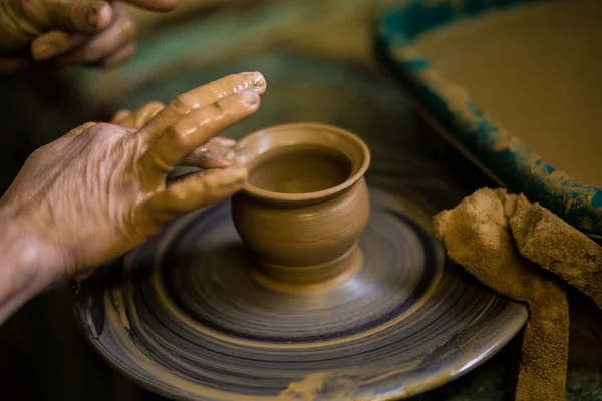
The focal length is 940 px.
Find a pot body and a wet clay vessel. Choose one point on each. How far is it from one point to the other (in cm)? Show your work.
Pot body: at (302, 227), depth ≈ 62.6 cm
Wet clay vessel: at (304, 203), depth ≈ 61.6 cm
Difference in the image plane ≈ 1.6 cm
Depth difference = 62.6 - 61.6 = 1.0 cm
Distance = sqrt(difference in the image plane^2 + depth difference^2) = sqrt(1.6^2 + 1.0^2) = 1.9 cm
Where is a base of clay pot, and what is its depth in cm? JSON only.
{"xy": [310, 273], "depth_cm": 65.5}
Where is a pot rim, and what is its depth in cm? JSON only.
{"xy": [307, 194], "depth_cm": 61.4}
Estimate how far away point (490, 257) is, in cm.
62.2
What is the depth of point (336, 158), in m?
0.684
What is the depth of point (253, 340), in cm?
62.2
